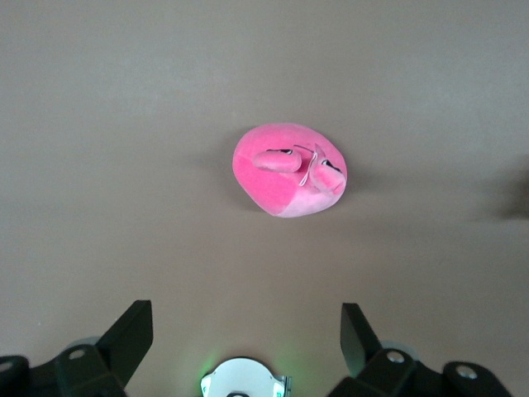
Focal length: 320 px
Input: Can I get the width of the pink toy?
Output: The pink toy: about 6.6 in.
Input: Tell me the distance from the viewpoint to the pink toy.
Output: About 15.9 in from the camera.
